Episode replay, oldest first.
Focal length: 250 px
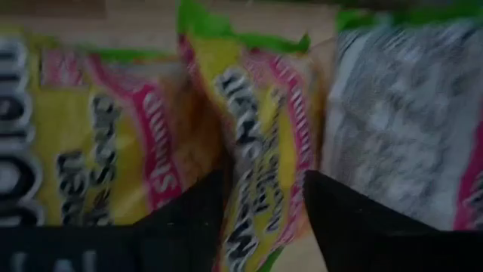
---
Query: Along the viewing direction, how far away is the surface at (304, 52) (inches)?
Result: Approximately 6.6 inches
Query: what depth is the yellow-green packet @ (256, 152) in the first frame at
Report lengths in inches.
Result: Approximately 4.2 inches
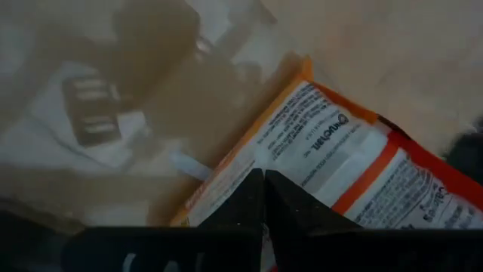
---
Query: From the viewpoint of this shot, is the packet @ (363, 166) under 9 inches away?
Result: Yes
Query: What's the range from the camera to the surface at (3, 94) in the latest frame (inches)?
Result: Approximately 4.0 inches
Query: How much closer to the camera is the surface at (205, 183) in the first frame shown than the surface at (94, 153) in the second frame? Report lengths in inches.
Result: 1.4 inches
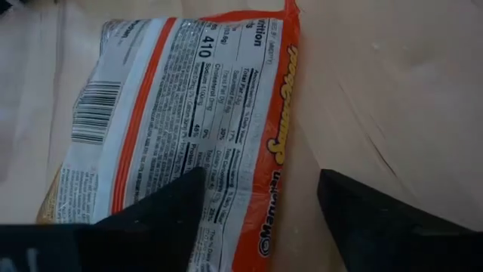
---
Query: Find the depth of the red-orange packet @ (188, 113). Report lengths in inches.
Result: Approximately 4.2 inches
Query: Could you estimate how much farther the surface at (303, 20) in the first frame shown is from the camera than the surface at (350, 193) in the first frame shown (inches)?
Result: Approximately 3.5 inches
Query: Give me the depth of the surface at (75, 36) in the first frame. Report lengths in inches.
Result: Approximately 4.6 inches
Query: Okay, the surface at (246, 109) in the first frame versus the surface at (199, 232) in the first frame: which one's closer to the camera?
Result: The surface at (199, 232) in the first frame
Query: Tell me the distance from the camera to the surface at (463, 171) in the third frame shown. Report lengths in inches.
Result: Approximately 3.4 inches
